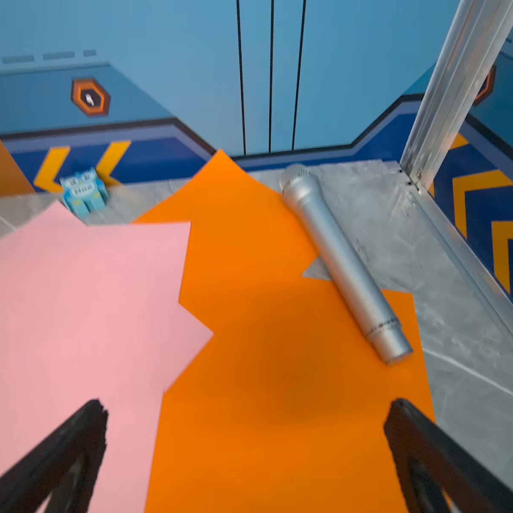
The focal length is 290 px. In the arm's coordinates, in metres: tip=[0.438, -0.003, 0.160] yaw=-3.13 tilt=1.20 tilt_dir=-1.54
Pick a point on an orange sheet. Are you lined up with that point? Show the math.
Orange sheet: pixel (271, 439)
Where the gripper would land if lowered vertically: (257, 476)
Gap right in the image ≈ 0.010 m
Gap up in the image ≈ 0.022 m
Image right, in the arm's axes = (cos(yaw), sin(yaw)) = (cos(-3.13), sin(-3.13)) = (-1.000, -0.012)
Image up, in the arm's axes = (-sin(yaw), cos(yaw)) = (0.012, -1.000)
Move = gap right × image right + gap up × image up = 0.010 × (-1.000, -0.012) + 0.022 × (0.012, -1.000) = (-0.010, -0.022) m
Goal = tip + move = (0.438, -0.003) + (-0.010, -0.022) = (0.428, -0.025) m
Length of the move = √((-0.010)² + (-0.022)²) = 0.024 m
Lined up (within 0.02 m)? 0.024 ≥ 0.02, so no
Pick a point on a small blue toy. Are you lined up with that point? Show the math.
Small blue toy: pixel (86, 191)
Where the gripper would land if lowered vertically: (257, 476)
Gap right in the image ≈ -0.228 m
Gap up in the image ≈ 0.291 m
Image right, in the arm's axes = (cos(yaw), sin(yaw)) = (cos(-3.13), sin(-3.13)) = (-1.000, -0.012)
Image up, in the arm's axes = (-sin(yaw), cos(yaw)) = (0.012, -1.000)
Move = gap right × image right + gap up × image up = -0.228 × (-1.000, -0.012) + 0.291 × (0.012, -1.000) = (0.231, -0.288) m
Goal = tip + move = (0.438, -0.003) + (0.231, -0.288) = (0.669, -0.291) m
Length of the move = √(0.231² + (-0.288)²) = 0.369 m
Lined up (within 0.02 m)? 0.369 ≥ 0.02, so no
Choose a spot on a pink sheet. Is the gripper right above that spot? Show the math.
Pink sheet: pixel (54, 323)
Where the gripper would land if lowered vertically: (257, 476)
Gap right in the image ≈ -0.204 m
Gap up in the image ≈ 0.116 m
Image right, in the arm's axes = (cos(yaw), sin(yaw)) = (cos(-3.13), sin(-3.13)) = (-1.000, -0.012)
Image up, in the arm's axes = (-sin(yaw), cos(yaw)) = (0.012, -1.000)
Move = gap right × image right + gap up × image up = -0.204 × (-1.000, -0.012) + 0.116 × (0.012, -1.000) = (0.205, -0.114) m
Goal = tip + move = (0.438, -0.003) + (0.205, -0.114) = (0.643, -0.117) m
Length of the move = √(0.205² + (-0.114)²) = 0.235 m
Lined up (within 0.02 m)? 0.235 ≥ 0.02, so no
